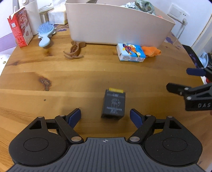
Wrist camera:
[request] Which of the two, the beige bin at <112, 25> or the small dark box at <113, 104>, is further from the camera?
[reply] The beige bin.
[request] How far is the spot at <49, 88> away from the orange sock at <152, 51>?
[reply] Approximately 0.267 meters.
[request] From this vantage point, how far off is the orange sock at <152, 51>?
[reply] Approximately 0.236 meters.
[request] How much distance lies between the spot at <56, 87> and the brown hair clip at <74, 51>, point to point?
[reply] Approximately 0.098 meters.
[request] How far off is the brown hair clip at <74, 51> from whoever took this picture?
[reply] Approximately 0.218 meters.
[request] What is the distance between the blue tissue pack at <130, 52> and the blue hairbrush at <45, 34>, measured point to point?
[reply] Approximately 0.253 meters.
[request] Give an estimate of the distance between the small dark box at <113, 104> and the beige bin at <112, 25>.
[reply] Approximately 0.167 meters.
